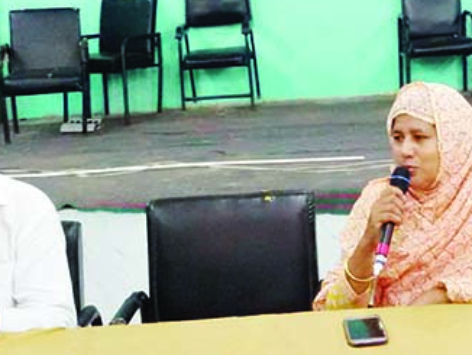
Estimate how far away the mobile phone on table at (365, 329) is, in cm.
135.0
